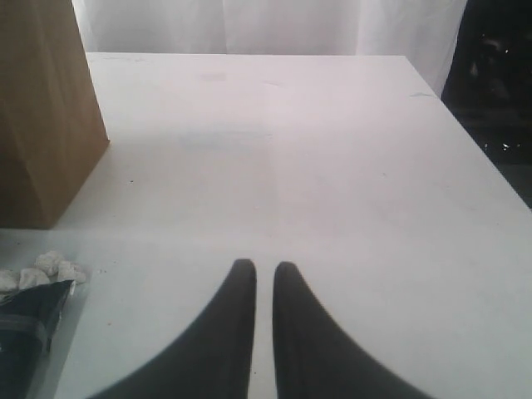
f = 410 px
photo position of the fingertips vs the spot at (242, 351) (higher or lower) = higher
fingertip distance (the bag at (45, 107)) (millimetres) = 301
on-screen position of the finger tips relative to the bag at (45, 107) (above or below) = below
